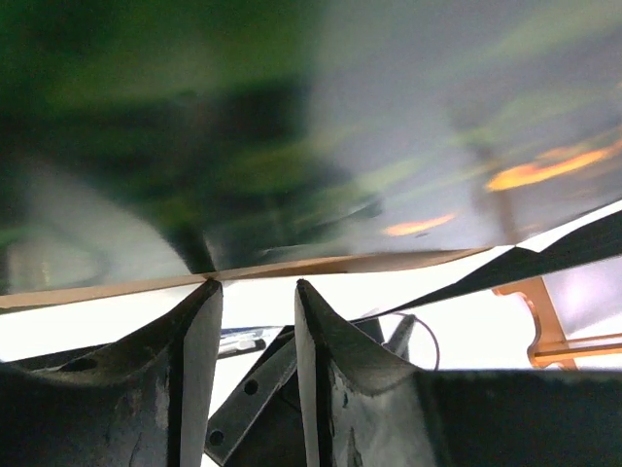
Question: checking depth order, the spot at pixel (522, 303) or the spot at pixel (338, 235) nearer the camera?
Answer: spot at pixel (338, 235)

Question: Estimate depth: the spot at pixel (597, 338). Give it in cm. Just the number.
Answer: 79.0

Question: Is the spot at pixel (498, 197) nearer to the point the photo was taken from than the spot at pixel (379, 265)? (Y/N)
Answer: Y.

